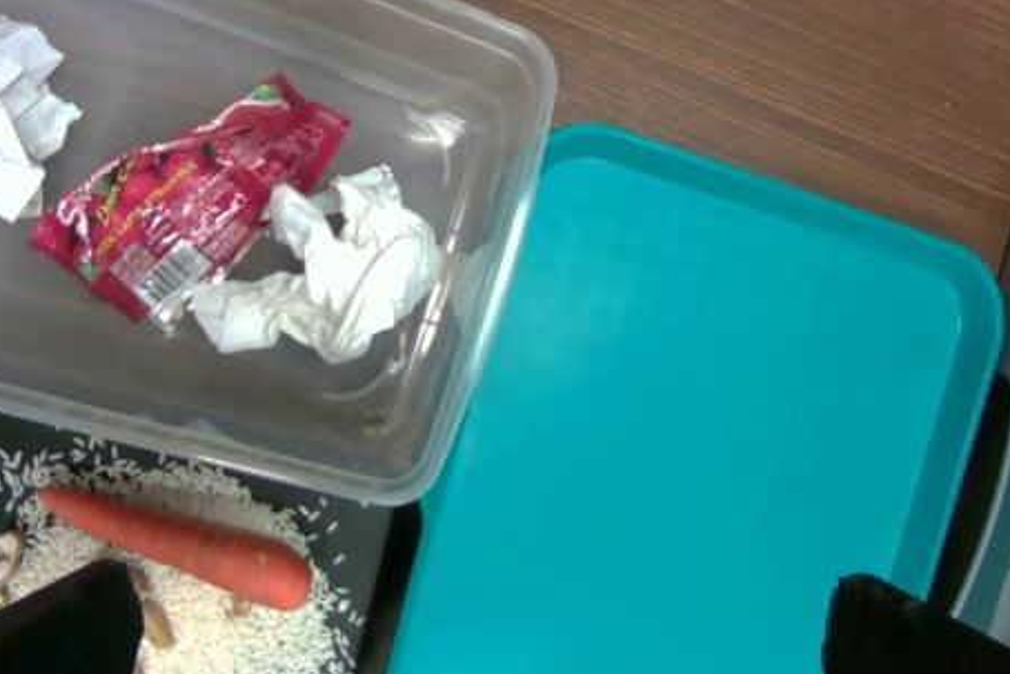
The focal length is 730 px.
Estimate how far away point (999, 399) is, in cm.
40.8
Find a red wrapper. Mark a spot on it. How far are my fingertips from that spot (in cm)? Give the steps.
Where the fingertips would meet: pixel (477, 600), depth ≈ 9.5 cm
Red wrapper: pixel (183, 199), depth ≈ 32.4 cm
Ahead = object depth - fingertip depth = 32.4 - 9.5 = 22.9 cm
Right of the fingertips ≈ -13.4 cm
Down from the fingertips ≈ -9.9 cm
Total distance = √(ahead² + right² + down²) = √(22.9² + (-13.4)² + (-9.9)²) = 28.3 cm
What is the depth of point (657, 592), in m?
0.401
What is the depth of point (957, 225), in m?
0.421
